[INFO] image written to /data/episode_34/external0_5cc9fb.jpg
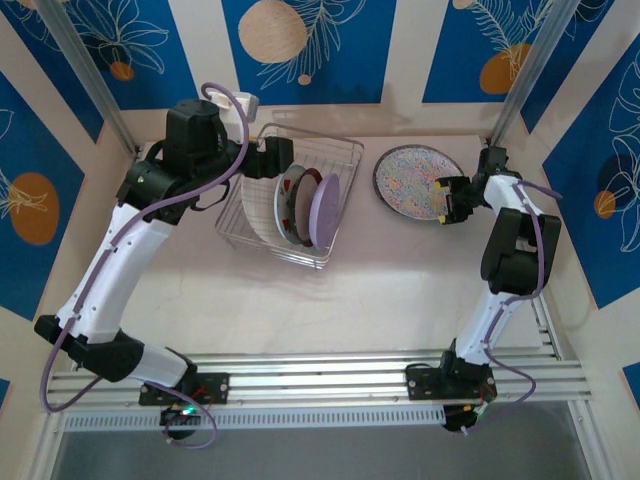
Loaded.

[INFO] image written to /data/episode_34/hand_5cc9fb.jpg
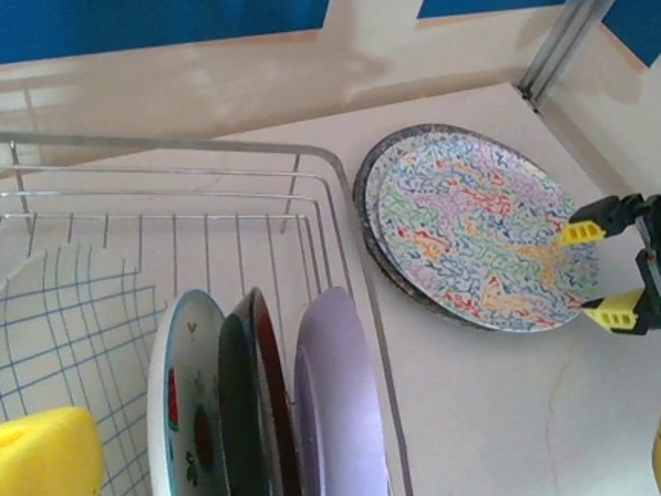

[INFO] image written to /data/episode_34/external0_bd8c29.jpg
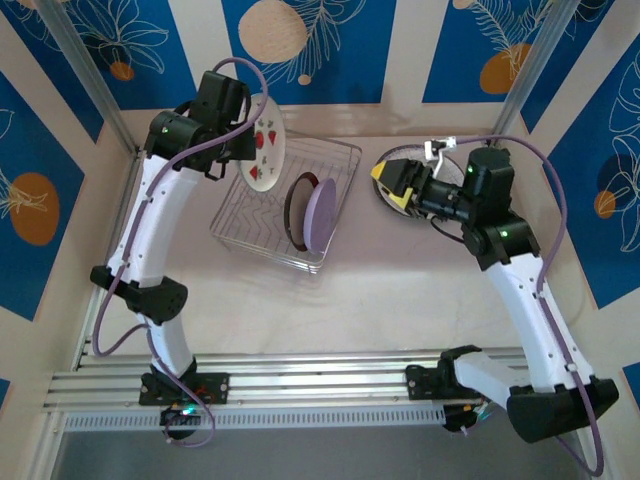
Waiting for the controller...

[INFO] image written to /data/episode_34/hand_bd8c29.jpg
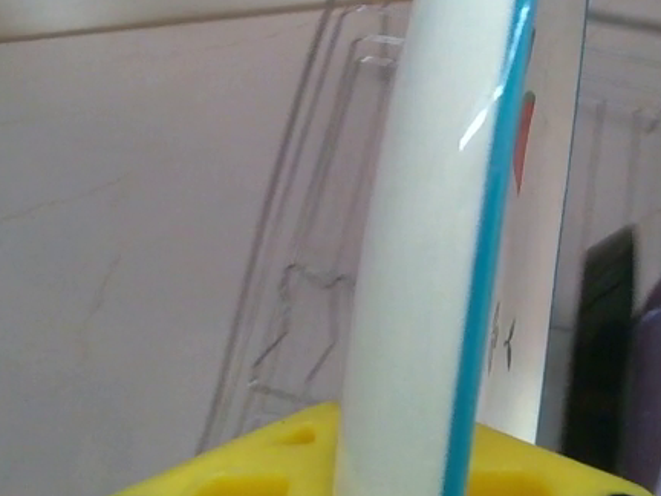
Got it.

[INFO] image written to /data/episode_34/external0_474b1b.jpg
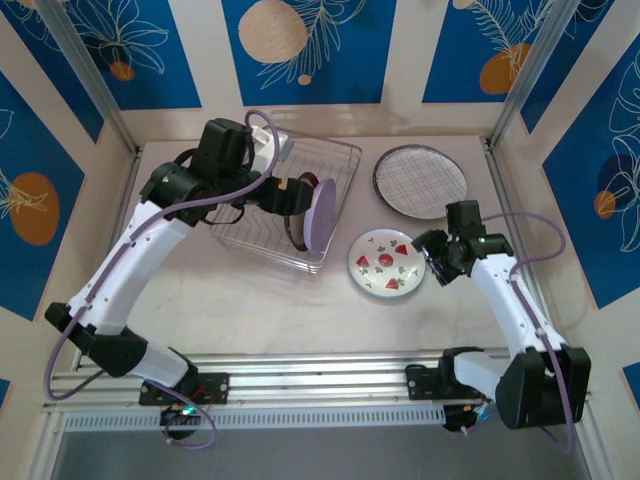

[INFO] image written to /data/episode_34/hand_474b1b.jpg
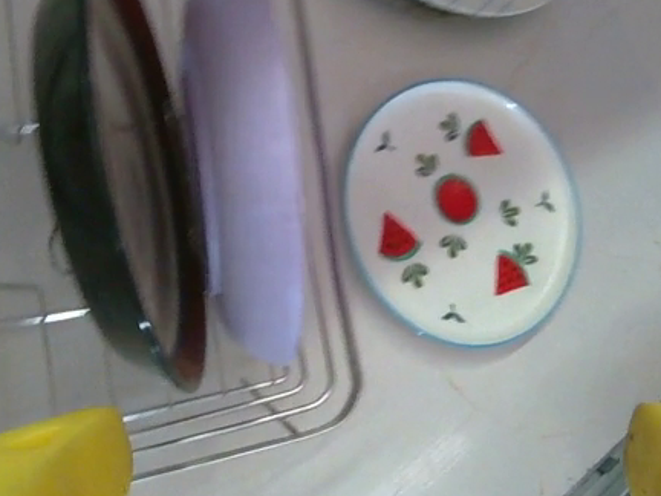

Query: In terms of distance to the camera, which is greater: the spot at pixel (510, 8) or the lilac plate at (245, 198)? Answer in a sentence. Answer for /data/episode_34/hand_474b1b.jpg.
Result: The more distant is the spot at pixel (510, 8).
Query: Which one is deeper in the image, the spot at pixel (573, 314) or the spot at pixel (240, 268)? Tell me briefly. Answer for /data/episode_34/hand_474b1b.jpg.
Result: Farther: the spot at pixel (573, 314)
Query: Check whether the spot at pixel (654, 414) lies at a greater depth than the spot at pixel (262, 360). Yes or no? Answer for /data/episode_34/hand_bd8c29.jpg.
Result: No
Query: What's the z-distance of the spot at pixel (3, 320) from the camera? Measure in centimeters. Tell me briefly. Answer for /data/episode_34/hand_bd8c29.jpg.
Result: Roughly 49.5cm.
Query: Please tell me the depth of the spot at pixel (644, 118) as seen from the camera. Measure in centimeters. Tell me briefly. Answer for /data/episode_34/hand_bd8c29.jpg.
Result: About 48.3cm.
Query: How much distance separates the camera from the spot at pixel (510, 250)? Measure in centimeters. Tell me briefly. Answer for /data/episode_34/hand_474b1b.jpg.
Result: Somewhere near 47.4cm.
